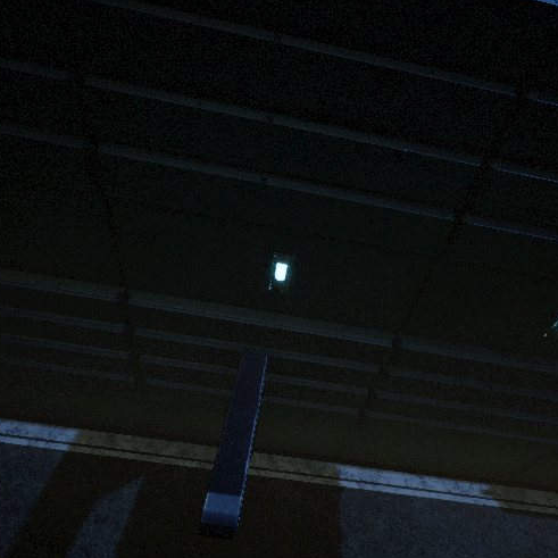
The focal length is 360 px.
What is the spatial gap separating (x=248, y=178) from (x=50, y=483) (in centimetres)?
1027

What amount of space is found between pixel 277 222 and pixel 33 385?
29.5 ft

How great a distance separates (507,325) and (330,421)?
5222 mm

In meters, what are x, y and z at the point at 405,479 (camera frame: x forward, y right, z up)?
(11.25, 4.15, -6.56)

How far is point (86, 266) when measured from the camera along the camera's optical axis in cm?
771

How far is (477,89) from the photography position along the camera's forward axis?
15.5 ft

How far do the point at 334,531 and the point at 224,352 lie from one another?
633 centimetres

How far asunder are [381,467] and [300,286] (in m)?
7.92

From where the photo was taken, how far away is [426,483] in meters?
11.2

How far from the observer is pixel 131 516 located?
9851 mm

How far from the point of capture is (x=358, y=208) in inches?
234

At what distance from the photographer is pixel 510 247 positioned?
601cm

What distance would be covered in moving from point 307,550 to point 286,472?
216cm

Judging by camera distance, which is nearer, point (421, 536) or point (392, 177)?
point (392, 177)

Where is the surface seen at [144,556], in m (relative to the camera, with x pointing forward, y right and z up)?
(9.17, -3.37, -7.04)

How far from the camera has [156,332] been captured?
852 cm

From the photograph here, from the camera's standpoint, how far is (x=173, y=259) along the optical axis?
24.1 feet

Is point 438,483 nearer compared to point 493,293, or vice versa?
point 493,293

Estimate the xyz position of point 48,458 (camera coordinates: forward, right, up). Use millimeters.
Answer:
(10849, -6603, -5208)

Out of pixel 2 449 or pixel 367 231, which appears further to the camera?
pixel 2 449

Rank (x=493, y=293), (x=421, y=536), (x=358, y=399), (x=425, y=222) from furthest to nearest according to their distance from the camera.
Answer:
(x=421, y=536), (x=358, y=399), (x=493, y=293), (x=425, y=222)

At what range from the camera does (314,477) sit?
1105 centimetres

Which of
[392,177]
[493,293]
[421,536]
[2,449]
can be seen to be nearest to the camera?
[392,177]
